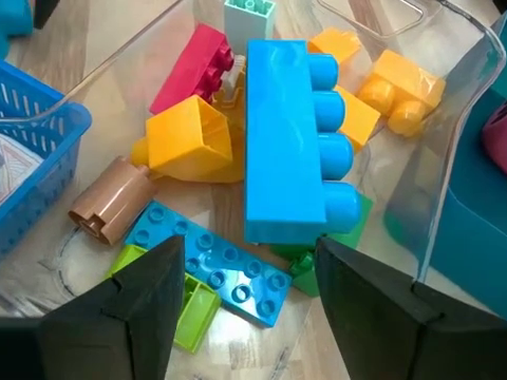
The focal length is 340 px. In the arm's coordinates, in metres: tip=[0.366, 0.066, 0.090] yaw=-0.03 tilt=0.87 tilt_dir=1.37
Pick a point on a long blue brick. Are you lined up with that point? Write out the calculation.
Long blue brick: pixel (250, 284)
Where the gripper would land if lowered straight down: (207, 298)
Gap right in the image: about 0.027 m
Gap up in the image: about 0.011 m
Image right, in the arm's axes = (cos(yaw), sin(yaw)) = (cos(-0.03), sin(-0.03)) = (1.000, -0.030)
Image up, in the arm's axes = (-sin(yaw), cos(yaw)) = (0.030, 1.000)
Move = gap right * image right + gap up * image up = 0.027 * (1.000, -0.030) + 0.011 * (0.030, 1.000) = (0.027, 0.010) m
New position = tip + move = (0.366, 0.066) + (0.027, 0.010) = (0.393, 0.076) m
Distance to move = sqrt(0.027^2 + 0.010^2) = 0.029 m
Lined up (within 0.02 m)? 0.029 >= 0.02, so no
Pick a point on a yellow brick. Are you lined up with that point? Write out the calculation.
Yellow brick: pixel (187, 131)
Where the gripper would land if lowered straight down: (207, 298)
Gap right in the image: about -0.018 m
Gap up in the image: about 0.081 m
Image right, in the arm's axes = (cos(yaw), sin(yaw)) = (cos(-0.03), sin(-0.03)) = (1.000, -0.030)
Image up, in the arm's axes = (-sin(yaw), cos(yaw)) = (0.030, 1.000)
Move = gap right * image right + gap up * image up = -0.018 * (1.000, -0.030) + 0.081 * (0.030, 1.000) = (-0.016, 0.082) m
New position = tip + move = (0.366, 0.066) + (-0.016, 0.082) = (0.350, 0.148) m
Distance to move = sqrt((-0.016)^2 + 0.082^2) = 0.084 m
Lined up (within 0.02 m)? 0.084 >= 0.02, so no
